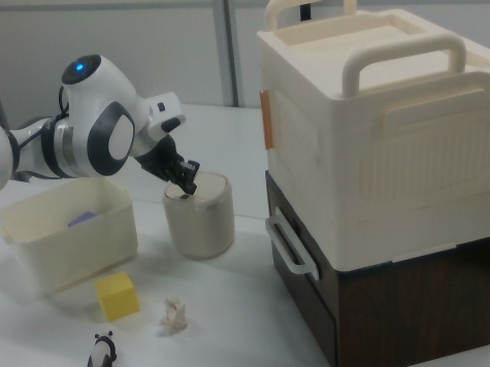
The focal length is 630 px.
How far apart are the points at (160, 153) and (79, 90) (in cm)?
19.9
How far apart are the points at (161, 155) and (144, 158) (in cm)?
2.9
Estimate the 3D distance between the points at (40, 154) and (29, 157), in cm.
1.8
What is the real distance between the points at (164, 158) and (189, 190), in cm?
12.8
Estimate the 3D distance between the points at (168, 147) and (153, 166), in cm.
4.3
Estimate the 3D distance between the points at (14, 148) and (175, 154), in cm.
28.9
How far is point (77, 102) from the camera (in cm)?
92.6
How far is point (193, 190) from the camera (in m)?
1.202
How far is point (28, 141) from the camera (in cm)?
95.8
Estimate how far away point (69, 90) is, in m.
0.931
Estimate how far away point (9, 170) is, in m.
0.774
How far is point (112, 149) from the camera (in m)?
0.935
